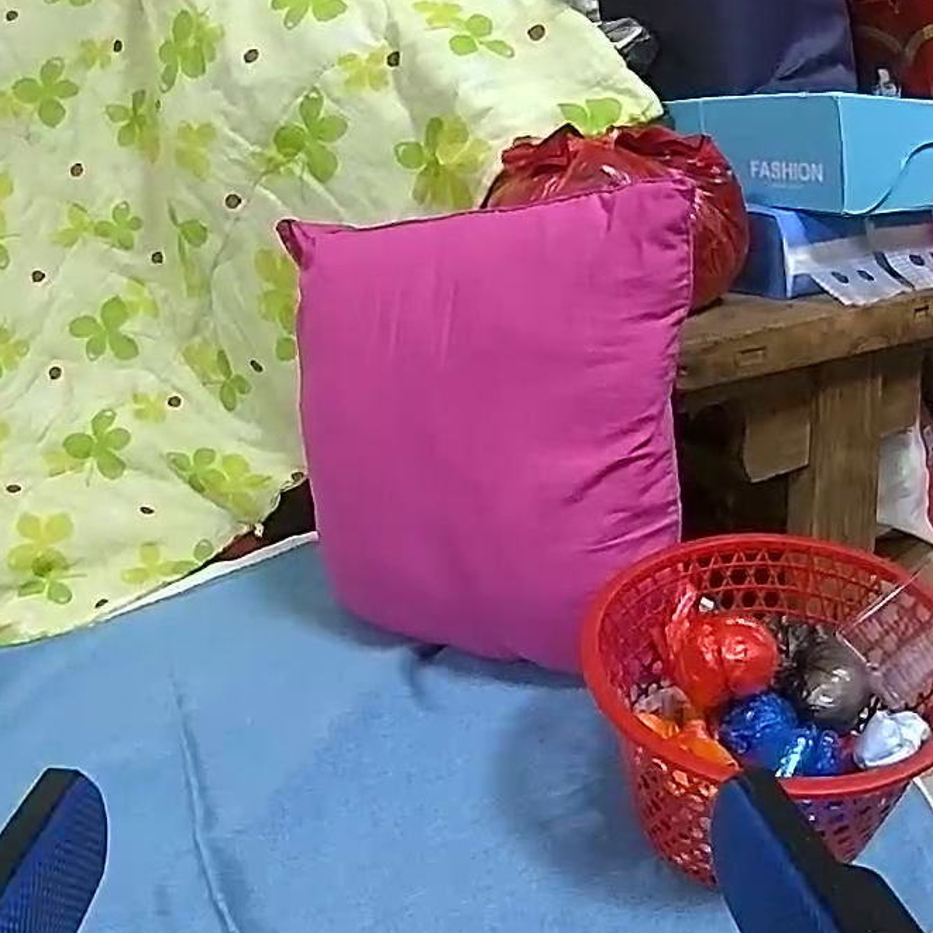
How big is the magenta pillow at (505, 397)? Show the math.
Real size ≈ 34.2 cm
Edges: (485, 211), (535, 662)
Size in the image = √((535 − 485)² + (662 − 211)²) = 454 px
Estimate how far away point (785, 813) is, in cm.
9.9
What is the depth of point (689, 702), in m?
0.464
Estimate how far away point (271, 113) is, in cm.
86.7
